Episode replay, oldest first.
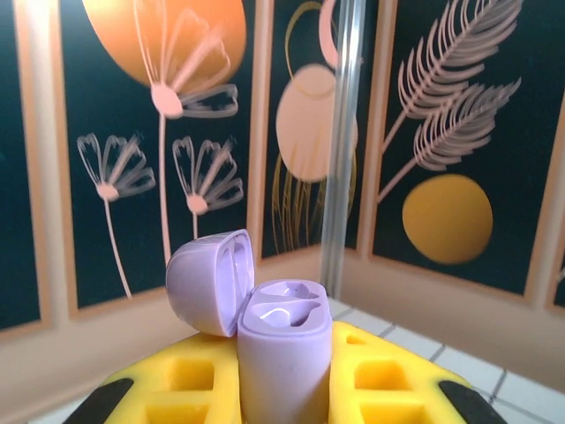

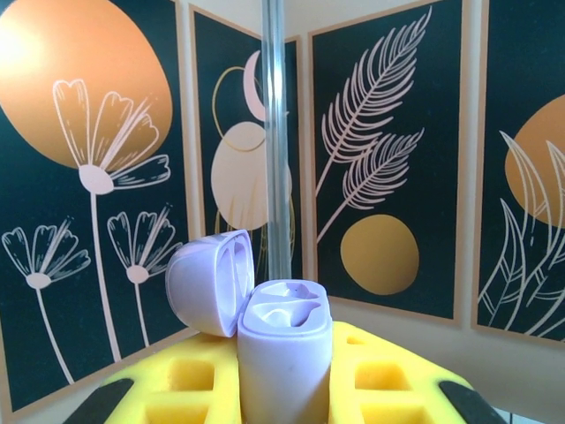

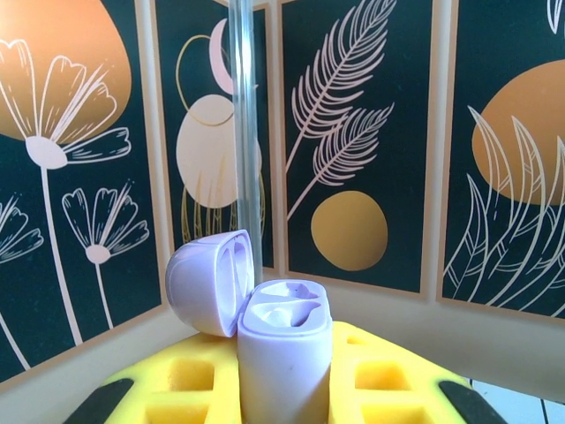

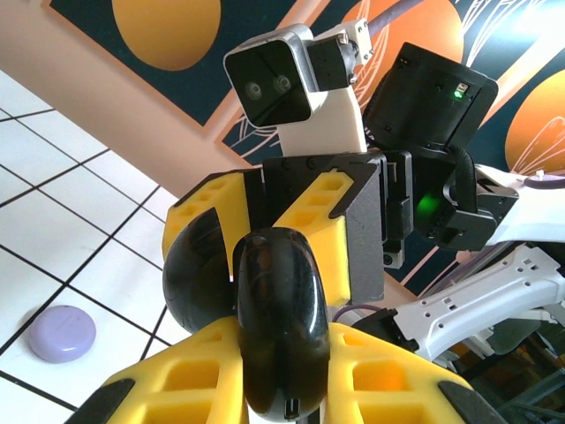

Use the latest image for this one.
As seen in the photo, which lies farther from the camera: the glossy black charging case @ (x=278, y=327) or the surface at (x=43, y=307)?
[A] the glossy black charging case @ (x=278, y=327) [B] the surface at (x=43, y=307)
B
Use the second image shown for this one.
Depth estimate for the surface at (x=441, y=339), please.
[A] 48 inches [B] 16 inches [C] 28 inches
C
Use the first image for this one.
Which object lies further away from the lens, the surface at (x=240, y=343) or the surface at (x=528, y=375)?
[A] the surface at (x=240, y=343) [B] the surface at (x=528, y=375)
B
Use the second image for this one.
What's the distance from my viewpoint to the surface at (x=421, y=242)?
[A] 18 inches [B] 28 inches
B
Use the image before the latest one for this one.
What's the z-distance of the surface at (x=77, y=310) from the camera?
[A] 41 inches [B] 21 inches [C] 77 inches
B
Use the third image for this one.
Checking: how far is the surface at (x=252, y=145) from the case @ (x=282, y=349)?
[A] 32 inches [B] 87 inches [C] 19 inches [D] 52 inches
A
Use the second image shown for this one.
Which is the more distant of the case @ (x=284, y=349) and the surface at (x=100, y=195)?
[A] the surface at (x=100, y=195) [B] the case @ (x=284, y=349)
A
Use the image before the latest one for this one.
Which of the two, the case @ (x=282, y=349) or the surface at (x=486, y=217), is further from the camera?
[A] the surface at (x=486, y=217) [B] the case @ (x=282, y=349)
A
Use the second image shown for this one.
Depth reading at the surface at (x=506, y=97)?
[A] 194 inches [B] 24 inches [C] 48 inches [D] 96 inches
B
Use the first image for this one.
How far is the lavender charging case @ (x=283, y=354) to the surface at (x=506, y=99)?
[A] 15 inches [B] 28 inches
B
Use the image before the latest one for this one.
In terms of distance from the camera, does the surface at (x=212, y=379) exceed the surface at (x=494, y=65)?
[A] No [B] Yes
A
